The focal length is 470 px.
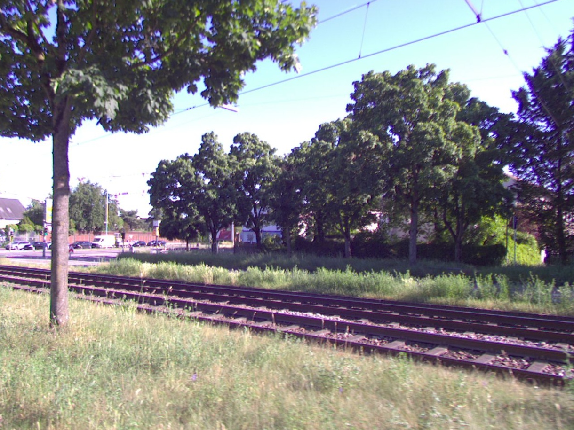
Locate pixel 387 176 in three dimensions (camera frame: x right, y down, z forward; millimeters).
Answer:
(5620, -2129, 28035)

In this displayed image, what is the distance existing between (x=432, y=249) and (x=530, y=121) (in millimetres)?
11986

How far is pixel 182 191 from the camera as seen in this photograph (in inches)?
1666

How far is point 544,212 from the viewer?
38.2 meters

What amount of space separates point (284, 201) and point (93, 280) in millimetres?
19312

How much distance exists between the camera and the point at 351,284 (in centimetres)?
1356

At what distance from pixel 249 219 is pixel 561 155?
86.0 ft

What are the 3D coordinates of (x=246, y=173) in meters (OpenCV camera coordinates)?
(-4.13, -3.98, 46.61)

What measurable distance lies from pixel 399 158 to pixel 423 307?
17.3 meters

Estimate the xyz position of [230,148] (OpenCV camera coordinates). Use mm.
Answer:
(-6220, -7054, 50994)

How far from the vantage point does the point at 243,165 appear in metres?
47.0

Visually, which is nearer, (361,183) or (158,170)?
(361,183)

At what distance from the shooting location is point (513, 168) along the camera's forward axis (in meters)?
35.4

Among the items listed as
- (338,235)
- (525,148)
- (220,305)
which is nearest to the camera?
(220,305)

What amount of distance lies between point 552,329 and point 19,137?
404 inches

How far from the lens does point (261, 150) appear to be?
4995 centimetres

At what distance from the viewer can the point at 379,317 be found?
9.86 meters

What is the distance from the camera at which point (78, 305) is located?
9.39m

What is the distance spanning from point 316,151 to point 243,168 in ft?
28.0

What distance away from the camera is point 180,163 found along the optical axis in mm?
43072

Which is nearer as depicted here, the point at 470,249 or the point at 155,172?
the point at 470,249

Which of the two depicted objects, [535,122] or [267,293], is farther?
[535,122]

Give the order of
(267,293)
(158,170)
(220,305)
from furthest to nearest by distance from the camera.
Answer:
(158,170), (267,293), (220,305)
